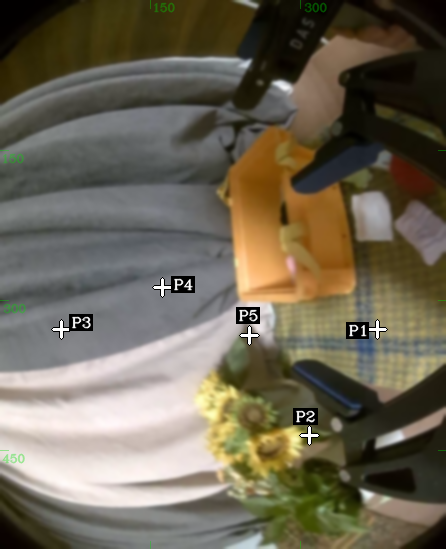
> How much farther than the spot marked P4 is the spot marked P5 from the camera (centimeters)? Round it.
15 centimeters
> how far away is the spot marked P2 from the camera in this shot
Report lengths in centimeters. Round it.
22 centimeters
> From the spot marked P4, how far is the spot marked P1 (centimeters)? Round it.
39 centimeters
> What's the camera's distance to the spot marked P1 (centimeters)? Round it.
28 centimeters
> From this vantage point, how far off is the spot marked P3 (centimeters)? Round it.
29 centimeters
